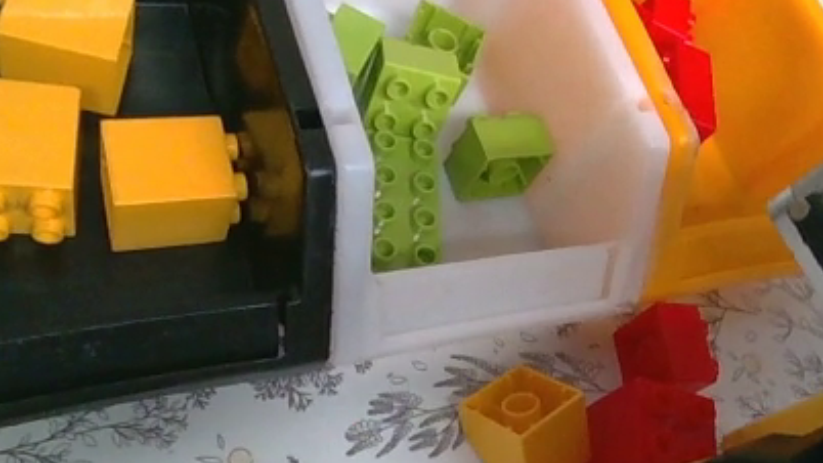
If a laser pointer's dot moved from the light green lego at <496, 158> to the orange-yellow lego at <175, 189> on a screen displaying this picture, would it travel left or right?
left
When the orange-yellow lego at <175, 189> is spotted before the red lego at <660, 345> during a straight side-to-side glance across the photo, toward which side, right or left, is the glance moving?
right
Suppose the red lego at <660, 345> and the light green lego at <496, 158> swapped positions. From the camera's view, which side of the red lego at <660, 345> would the light green lego at <496, 158> sit on, left or right?
right
Which side of the orange bin at <797, 99> would you tap to send it toward the middle of the picture, right or left?
right
